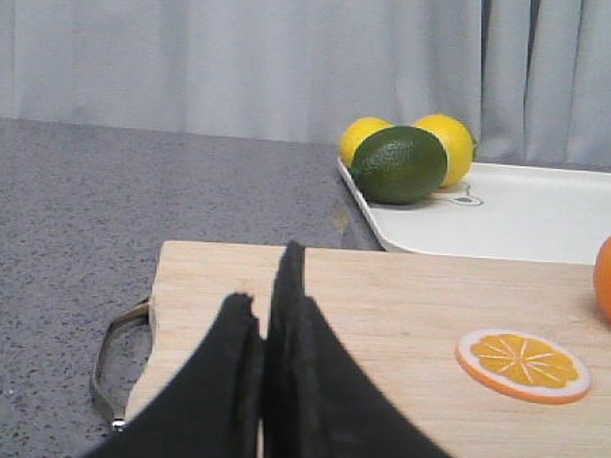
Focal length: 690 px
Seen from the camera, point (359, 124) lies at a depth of 0.645 m.
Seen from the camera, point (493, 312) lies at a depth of 0.382 m.
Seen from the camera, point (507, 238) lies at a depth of 0.532 m.
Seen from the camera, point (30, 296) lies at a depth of 0.368 m.
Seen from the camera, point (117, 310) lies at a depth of 0.365 m.
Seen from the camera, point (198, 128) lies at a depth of 0.774 m.
